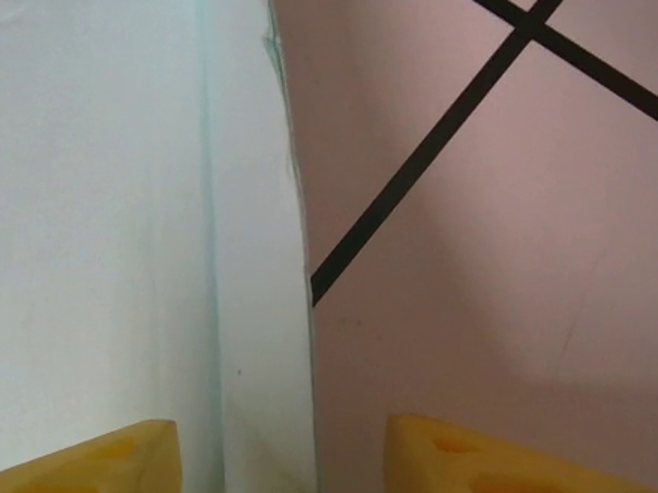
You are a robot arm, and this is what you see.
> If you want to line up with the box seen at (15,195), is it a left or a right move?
Left
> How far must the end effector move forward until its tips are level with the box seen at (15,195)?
Approx. 0.045 meters
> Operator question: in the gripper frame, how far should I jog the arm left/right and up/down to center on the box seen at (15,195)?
Left by 0.055 meters and up by 0.024 meters
